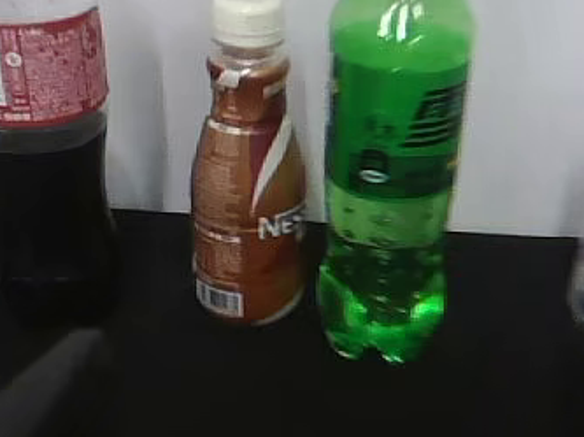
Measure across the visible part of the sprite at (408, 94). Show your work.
True size: about 6.3 cm
Edge pixels: (328, 90), (465, 98)
Size in the image = sqrt((465 - 328)^2 + (98 - 90)^2) = 137 px
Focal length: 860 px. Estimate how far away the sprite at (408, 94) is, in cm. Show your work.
Distance = focal length * true size / size in the image = 860 * 6.3 / 137 = 39.5 cm
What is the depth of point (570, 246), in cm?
59.6
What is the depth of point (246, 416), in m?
0.45
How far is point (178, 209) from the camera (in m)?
0.63
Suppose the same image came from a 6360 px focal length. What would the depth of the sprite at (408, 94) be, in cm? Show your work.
Distance = focal length * true size / size in the image = 6360 * 6.3 / 137 = 292.5 cm
